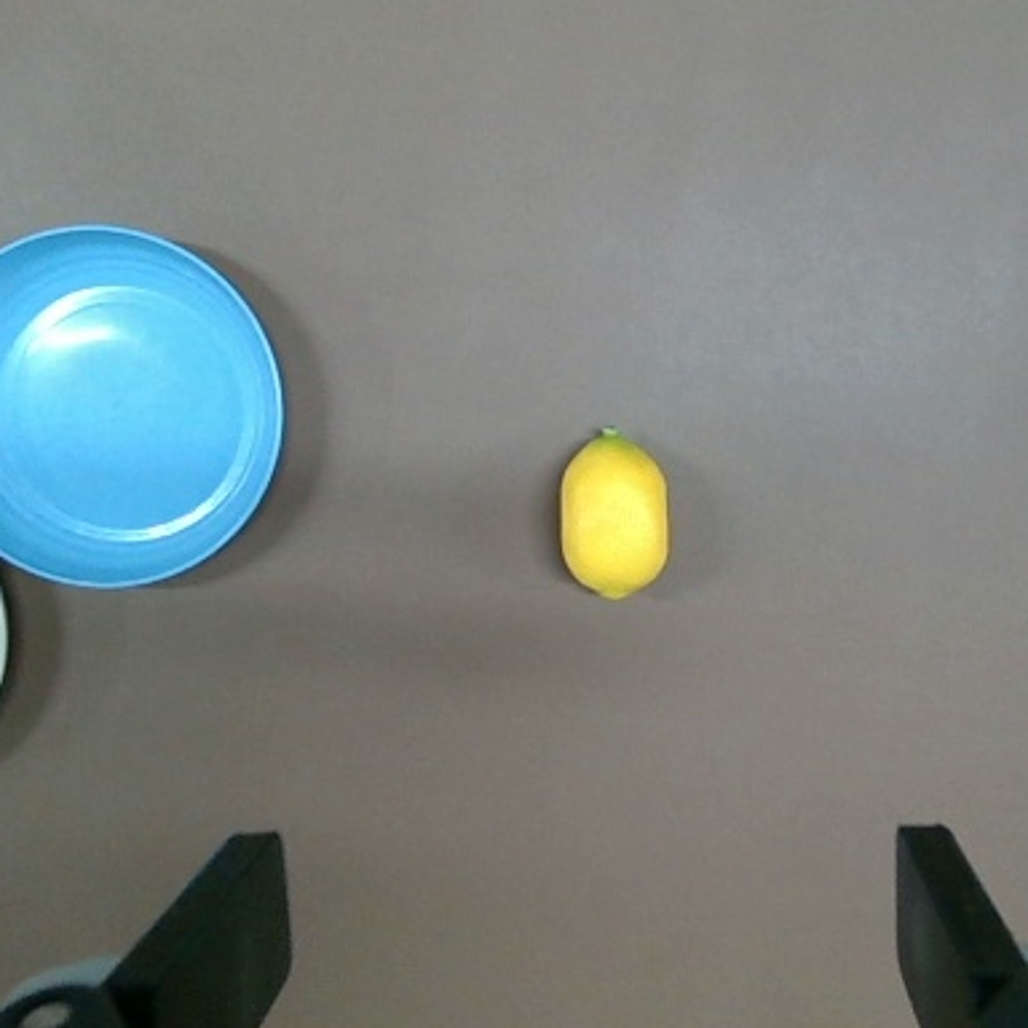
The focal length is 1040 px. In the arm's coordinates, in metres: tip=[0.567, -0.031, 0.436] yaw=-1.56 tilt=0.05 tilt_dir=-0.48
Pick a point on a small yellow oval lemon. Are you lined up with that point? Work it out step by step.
Small yellow oval lemon: pixel (617, 515)
Going straight down, the gripper lands at: (617, 528)
Offset right in the picture ~ 0.000 m
Offset up in the picture ~ 0.007 m
Picture right, in the arm's axes = (cos(yaw), sin(yaw)) = (cos(-1.56), sin(-1.56)) = (0.011, -1.000)
Picture up, in the arm's axes = (-sin(yaw), cos(yaw)) = (1.000, 0.011)
Move = offset right * picture right + offset up * picture up = 0.000 * (0.011, -1.000) + 0.007 * (1.000, 0.011) = (0.007, 0.000) m
New position = tip + move = (0.567, -0.031) + (0.007, 0.000) = (0.574, -0.031) m
Distance to move = sqrt(0.007**2 + 0.000**2) = 0.007 m
Lined up (within 0.02 m)? 0.007 < 0.02, so yes
